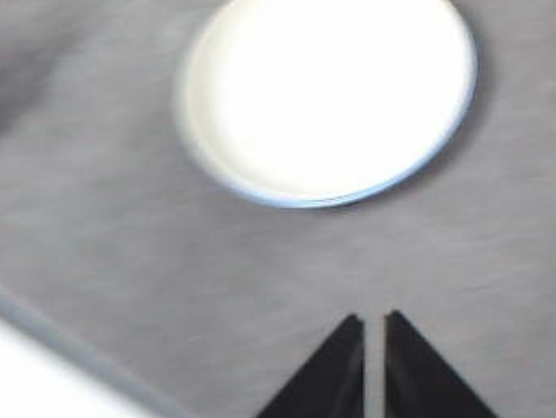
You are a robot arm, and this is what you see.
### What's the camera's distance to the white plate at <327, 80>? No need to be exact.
527 mm

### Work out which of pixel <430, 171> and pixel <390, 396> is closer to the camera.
Pixel <390, 396>

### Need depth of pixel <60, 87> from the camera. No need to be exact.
626 mm

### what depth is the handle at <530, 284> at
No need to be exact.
Not visible

